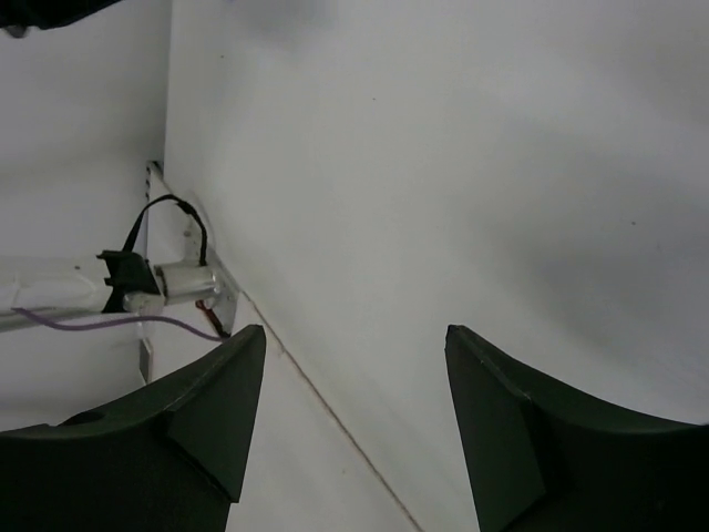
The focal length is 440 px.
The distance from the camera to the spot at pixel <599, 175> comes out to 252 mm.
The spot at pixel <561, 486> appears at a camera distance of 66 mm.
The spot at pixel <31, 284> is more remote from the camera than the spot at pixel <569, 113> by 254 mm.
The depth of the spot at pixel <312, 186> is 467 mm.
The camera is separated from the spot at pixel <57, 415> by 1170 mm.
The camera is separated from the spot at pixel <41, 191> by 807 mm.
The estimated distance from the spot at pixel <312, 186> to the spot at pixel <57, 415> is 1153 mm.
